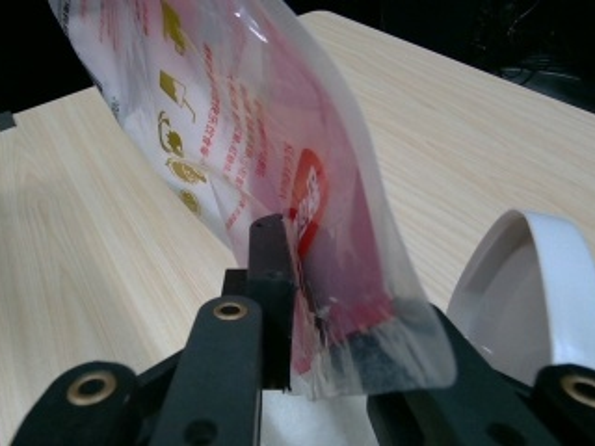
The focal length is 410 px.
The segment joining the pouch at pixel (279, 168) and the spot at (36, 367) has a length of 257 mm.
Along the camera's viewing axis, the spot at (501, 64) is 1683 mm out.
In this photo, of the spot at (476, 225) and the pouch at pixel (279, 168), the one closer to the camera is the pouch at pixel (279, 168).
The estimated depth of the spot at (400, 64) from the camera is 545 mm.
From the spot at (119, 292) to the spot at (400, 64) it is 450 mm.
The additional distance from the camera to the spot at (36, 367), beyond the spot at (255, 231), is 155 mm.
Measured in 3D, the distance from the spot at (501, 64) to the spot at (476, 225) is 1625 mm.
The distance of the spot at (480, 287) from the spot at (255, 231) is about 91 mm.
